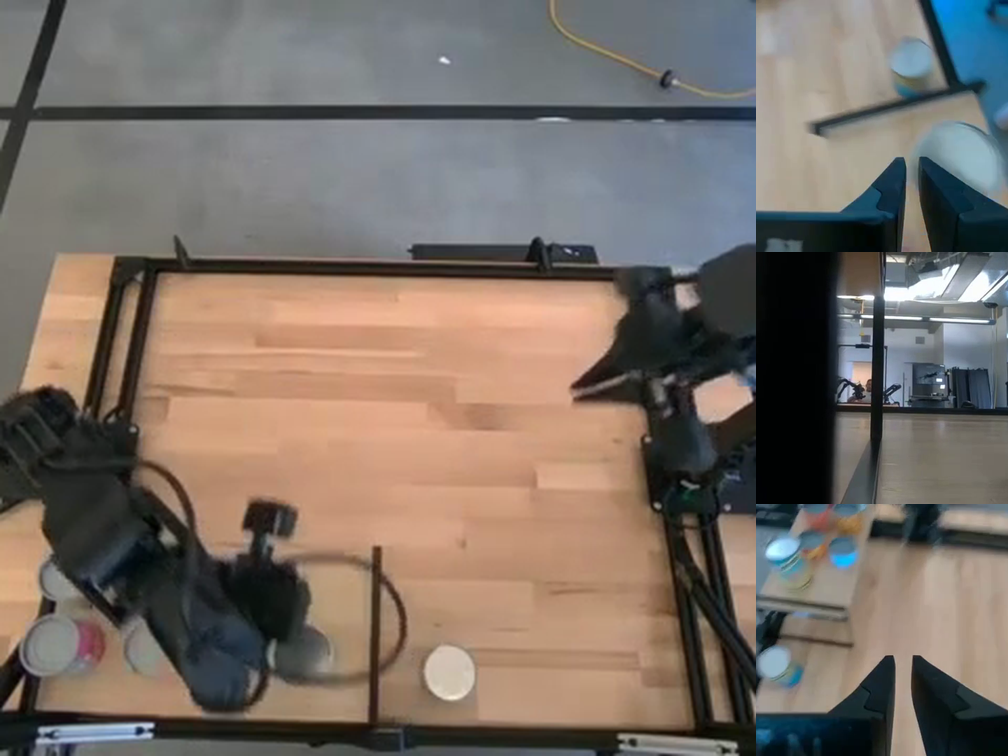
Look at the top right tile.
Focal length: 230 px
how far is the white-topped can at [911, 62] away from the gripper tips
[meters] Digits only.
0.272
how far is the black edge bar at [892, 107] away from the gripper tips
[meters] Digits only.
0.149
